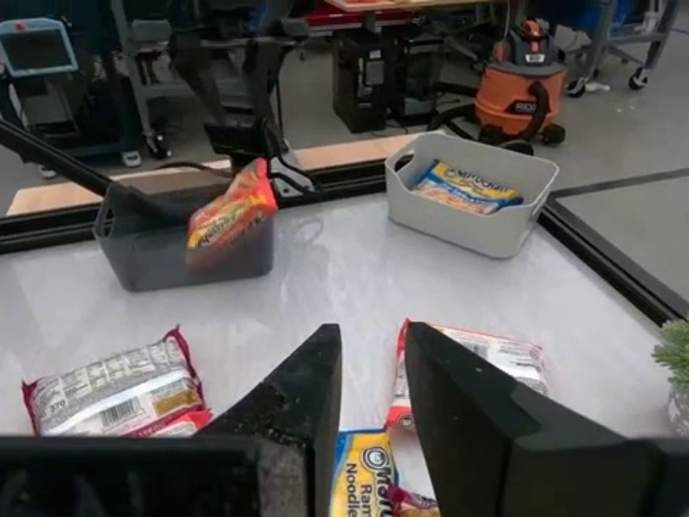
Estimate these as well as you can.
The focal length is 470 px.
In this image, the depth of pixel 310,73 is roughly 373.4cm.
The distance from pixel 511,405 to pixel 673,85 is 448.0cm.
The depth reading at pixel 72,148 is 239.6cm.
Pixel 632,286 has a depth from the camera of 51.8cm.
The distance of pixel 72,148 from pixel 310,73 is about 199.6cm.
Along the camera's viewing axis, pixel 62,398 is 36.4cm out.
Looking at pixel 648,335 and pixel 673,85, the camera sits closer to pixel 648,335.
